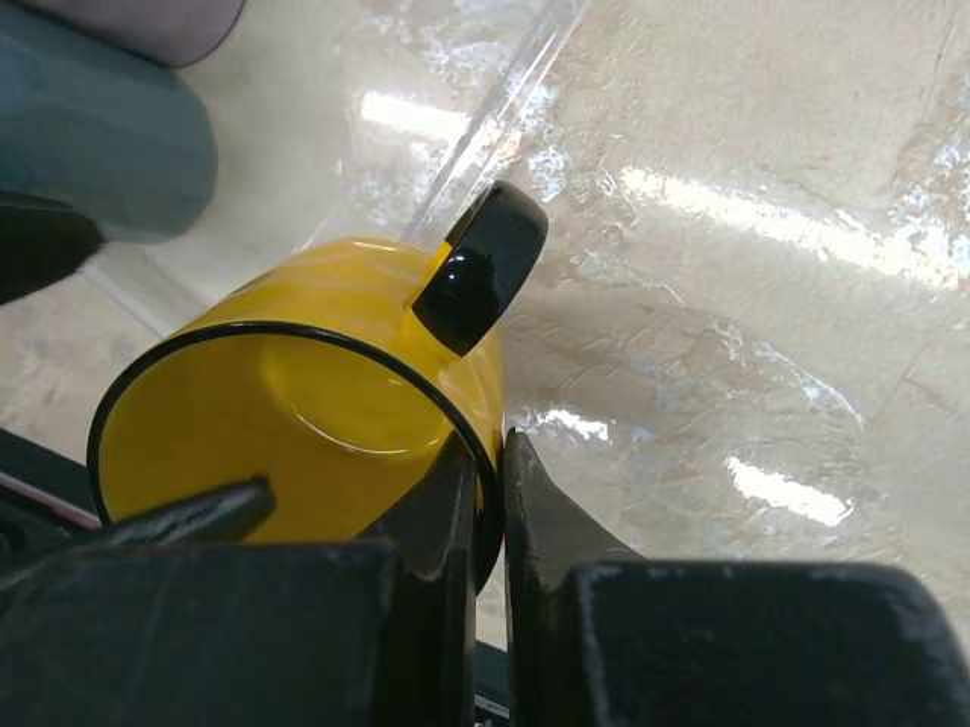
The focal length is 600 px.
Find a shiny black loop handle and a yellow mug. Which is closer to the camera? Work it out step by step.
Shiny black loop handle: pixel (478, 265), depth ≈ 11.2 cm
Yellow mug: pixel (303, 379), depth ≈ 18.0 cm
Depths: 11.2 < 18.0
Closer: shiny black loop handle
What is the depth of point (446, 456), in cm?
12.3
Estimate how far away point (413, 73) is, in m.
0.247
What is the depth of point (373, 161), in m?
0.258
